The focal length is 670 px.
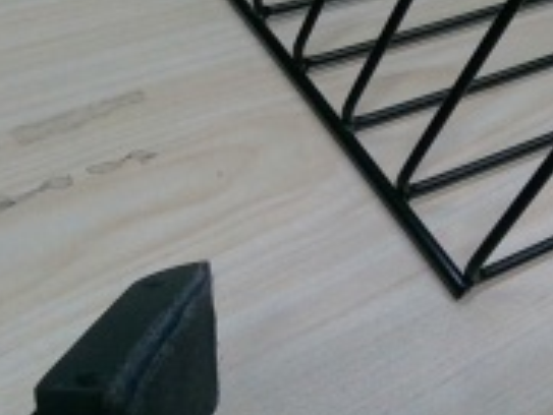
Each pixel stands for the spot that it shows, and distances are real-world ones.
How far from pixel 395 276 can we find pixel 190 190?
0.06 m

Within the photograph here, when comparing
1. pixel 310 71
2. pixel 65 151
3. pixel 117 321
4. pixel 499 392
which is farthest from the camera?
pixel 310 71

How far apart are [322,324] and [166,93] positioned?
98 mm

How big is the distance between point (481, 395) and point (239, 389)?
0.184 ft

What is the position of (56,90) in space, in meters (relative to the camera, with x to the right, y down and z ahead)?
(-0.068, -0.036, 0.224)

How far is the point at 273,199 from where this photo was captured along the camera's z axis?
18.9 cm

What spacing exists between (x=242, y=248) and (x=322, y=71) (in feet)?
0.25

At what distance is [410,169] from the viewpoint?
7.15 inches

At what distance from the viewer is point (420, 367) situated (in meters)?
0.15

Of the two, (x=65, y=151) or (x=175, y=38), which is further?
(x=175, y=38)

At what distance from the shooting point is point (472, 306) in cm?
16.3

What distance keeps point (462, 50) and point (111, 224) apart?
13.3cm

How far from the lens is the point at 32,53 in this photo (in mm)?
237

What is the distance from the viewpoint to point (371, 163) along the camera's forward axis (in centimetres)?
19.1

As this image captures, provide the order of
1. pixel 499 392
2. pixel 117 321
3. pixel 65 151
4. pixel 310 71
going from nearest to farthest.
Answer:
pixel 117 321, pixel 499 392, pixel 65 151, pixel 310 71

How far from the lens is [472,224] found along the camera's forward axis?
181mm

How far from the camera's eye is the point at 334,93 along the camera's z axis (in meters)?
0.22

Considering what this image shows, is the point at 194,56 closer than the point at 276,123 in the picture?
No

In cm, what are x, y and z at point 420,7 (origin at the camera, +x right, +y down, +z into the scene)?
(5.4, -7.5, 25.0)

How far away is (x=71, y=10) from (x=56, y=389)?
20.9 cm

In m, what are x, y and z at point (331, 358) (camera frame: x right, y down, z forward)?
(0.013, 0.036, 0.156)

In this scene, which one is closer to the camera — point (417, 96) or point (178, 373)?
point (178, 373)

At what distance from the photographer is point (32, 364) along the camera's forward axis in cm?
16.0
